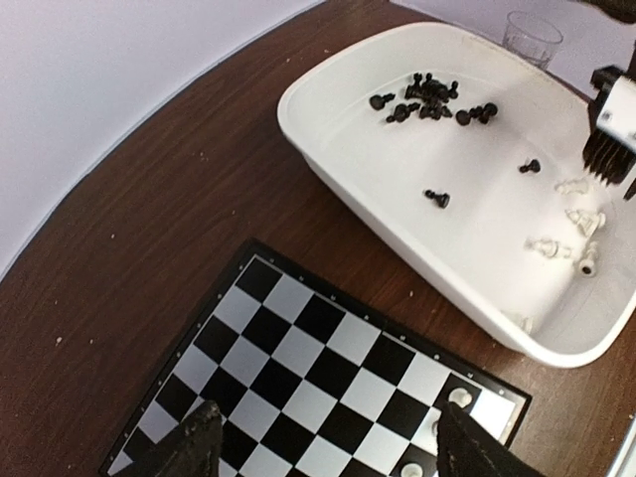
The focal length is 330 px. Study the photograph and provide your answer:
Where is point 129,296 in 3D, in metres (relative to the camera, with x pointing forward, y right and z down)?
(0.303, -0.203, 0.050)

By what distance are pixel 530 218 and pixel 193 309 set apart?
1.132 feet

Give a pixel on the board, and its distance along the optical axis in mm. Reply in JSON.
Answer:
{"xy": [318, 367], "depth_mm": 249}

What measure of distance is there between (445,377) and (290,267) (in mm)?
157

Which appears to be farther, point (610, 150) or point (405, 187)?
point (405, 187)

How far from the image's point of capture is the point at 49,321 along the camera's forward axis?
0.974 ft

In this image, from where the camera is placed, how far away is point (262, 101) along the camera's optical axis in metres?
0.402

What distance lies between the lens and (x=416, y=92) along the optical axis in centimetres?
37.0

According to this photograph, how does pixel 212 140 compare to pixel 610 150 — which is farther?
pixel 212 140

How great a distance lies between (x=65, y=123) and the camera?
339mm

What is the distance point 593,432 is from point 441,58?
454mm

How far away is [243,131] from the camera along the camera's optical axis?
15.01 inches

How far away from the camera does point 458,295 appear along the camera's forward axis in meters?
0.210

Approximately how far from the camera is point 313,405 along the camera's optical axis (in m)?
0.236

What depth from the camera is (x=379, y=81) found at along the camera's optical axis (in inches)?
14.47

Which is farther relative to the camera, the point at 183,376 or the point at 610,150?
the point at 183,376

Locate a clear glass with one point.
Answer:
[532, 35]

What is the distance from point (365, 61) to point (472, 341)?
1.012ft

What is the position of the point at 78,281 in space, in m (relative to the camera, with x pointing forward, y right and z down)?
(0.315, -0.289, 0.039)
